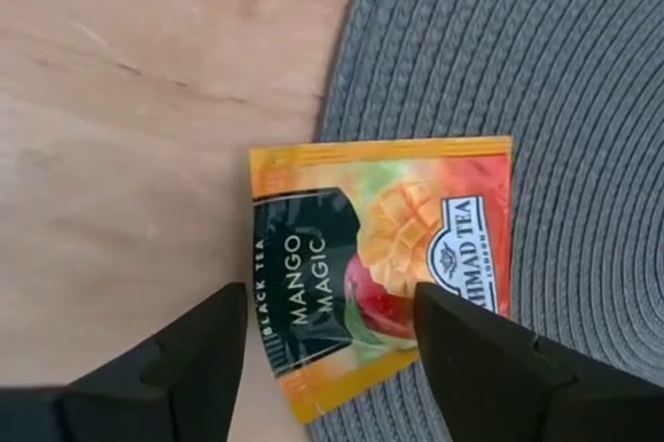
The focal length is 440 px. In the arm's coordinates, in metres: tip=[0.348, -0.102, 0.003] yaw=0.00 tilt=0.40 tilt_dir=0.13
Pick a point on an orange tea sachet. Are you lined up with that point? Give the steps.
Orange tea sachet: at (383, 212)
Spot straight below the gripper: (332, 304)
Error right in the image ≈ 0.011 m
Error up in the image ≈ 0.024 m
Image right, in the arm's axes = (cos(yaw), sin(yaw)) = (cos(0.00), sin(0.00)) = (1.000, 0.000)
Image up, in the arm's axes = (-sin(yaw), cos(yaw)) = (0.000, 1.000)
Move = error right × image right + error up × image up = 0.011 × (1.000, 0.000) + 0.024 × (0.000, 1.000) = (0.011, 0.024) m
New position = tip + move = (0.348, -0.102) + (0.011, 0.024) = (0.359, -0.078) m
Distance to move = √(0.011² + 0.024²) = 0.026 m
Lined up (within 0.02 m)? 0.026 ≥ 0.02, so no
